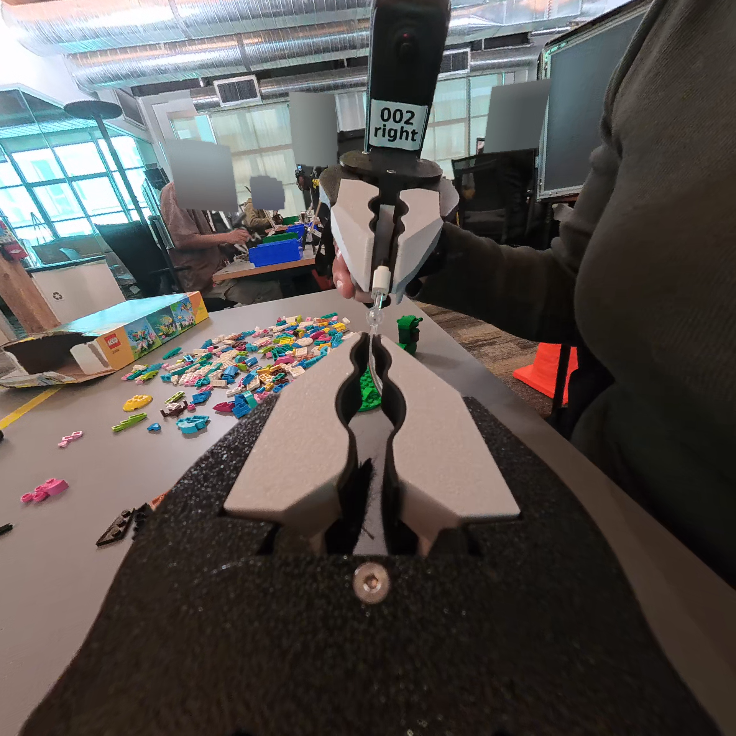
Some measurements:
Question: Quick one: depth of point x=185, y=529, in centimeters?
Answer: Roughly 6.0cm

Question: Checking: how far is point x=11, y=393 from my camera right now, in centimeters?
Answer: Roughly 47.8cm

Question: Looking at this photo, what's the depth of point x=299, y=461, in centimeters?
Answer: Roughly 7.4cm

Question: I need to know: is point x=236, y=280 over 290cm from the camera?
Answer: No

